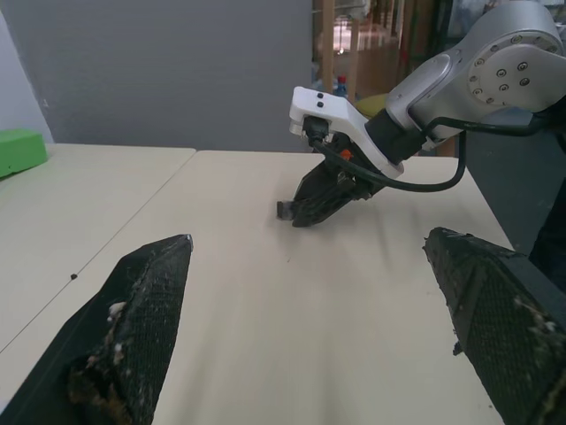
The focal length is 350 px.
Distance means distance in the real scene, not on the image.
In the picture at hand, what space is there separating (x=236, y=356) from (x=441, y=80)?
0.259 metres

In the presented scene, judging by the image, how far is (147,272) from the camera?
0.072 metres

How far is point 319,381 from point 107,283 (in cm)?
20.2

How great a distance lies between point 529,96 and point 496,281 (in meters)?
0.240

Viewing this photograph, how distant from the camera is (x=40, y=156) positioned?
1.963 feet

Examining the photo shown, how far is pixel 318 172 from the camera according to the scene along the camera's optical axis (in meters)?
0.337

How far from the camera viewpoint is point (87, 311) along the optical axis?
0.063m

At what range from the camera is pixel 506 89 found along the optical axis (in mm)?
247

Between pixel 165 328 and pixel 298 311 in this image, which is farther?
pixel 298 311

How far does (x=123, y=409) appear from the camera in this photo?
6.0 cm

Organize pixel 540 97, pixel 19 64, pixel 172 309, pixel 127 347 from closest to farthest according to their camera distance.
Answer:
pixel 127 347, pixel 172 309, pixel 540 97, pixel 19 64

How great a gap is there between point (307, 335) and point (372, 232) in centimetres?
14.5

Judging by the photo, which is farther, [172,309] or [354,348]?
[354,348]

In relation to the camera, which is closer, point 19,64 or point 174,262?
point 174,262

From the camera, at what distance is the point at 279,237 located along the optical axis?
368mm

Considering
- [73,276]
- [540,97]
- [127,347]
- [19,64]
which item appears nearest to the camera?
[127,347]

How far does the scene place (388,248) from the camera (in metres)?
0.347

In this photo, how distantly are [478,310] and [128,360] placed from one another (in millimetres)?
72

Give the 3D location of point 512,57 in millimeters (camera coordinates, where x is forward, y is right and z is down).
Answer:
(230, 152, -105)

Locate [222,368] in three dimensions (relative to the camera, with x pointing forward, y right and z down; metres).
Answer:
(0.244, -0.043, 0.108)

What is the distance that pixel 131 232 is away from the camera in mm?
400

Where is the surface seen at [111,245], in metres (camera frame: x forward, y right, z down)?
(0.380, -0.188, 0.034)

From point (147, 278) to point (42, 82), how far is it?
881 millimetres
